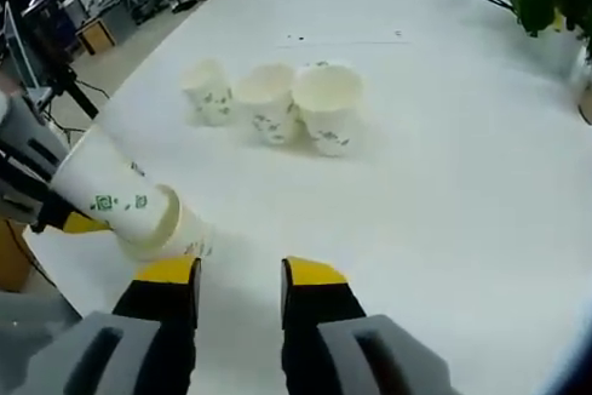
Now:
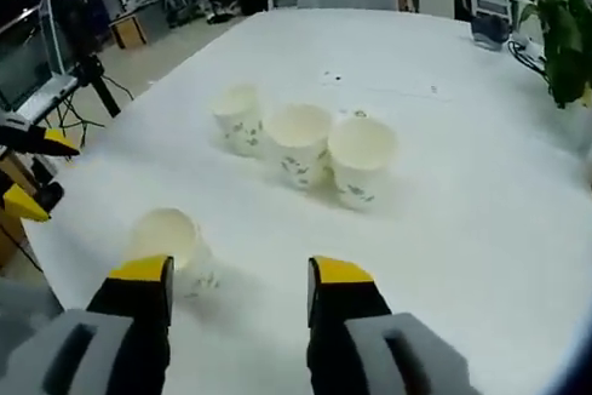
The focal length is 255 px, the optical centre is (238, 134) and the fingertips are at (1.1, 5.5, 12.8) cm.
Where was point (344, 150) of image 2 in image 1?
[308, 97]
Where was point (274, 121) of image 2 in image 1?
[241, 86]
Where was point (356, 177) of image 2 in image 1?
[326, 122]
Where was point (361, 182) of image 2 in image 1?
[332, 126]
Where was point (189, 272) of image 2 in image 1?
[176, 237]
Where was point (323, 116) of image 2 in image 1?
[287, 72]
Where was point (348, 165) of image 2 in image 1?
[314, 110]
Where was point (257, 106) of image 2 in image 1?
[222, 73]
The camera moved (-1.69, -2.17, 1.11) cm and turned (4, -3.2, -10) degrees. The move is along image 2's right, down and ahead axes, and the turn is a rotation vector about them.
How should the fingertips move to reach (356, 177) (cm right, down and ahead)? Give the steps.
Same point in image 1: (326, 122)
Lens distortion: too large to triangulate
Depth ≈ 21.9 cm
Right of the camera ≈ 11.1 cm
Down from the camera ≈ 4.0 cm
Offset = (right, down, depth) - fingertips = (11.1, 4.0, 21.9) - (1.1, 5.5, 12.8) = (10.0, -1.5, 9.1) cm
Between the fingers? no
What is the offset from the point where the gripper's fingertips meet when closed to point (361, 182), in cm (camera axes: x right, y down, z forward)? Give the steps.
Same point in image 1: (332, 126)
Lens distortion: too large to triangulate
Depth ≈ 22.1 cm
Right of the camera ≈ 11.8 cm
Down from the camera ≈ 4.6 cm
Offset = (right, down, depth) - fingertips = (11.8, 4.6, 22.1) - (1.1, 5.5, 12.8) = (10.7, -0.9, 9.3) cm
Between the fingers? no
